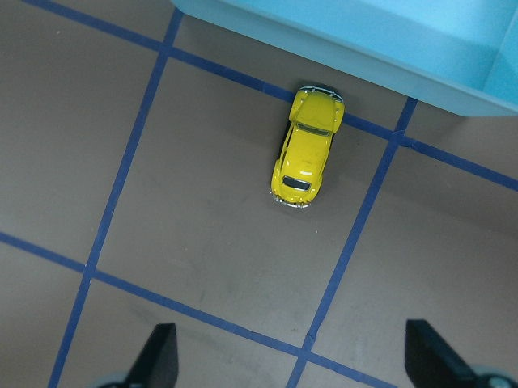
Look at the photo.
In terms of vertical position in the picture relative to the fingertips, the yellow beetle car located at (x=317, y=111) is further up.
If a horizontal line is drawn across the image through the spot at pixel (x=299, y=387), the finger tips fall above it.
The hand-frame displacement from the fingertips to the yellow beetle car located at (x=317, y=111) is 3.9 centimetres to the right, 11.6 centimetres up and 18.9 centimetres forward.
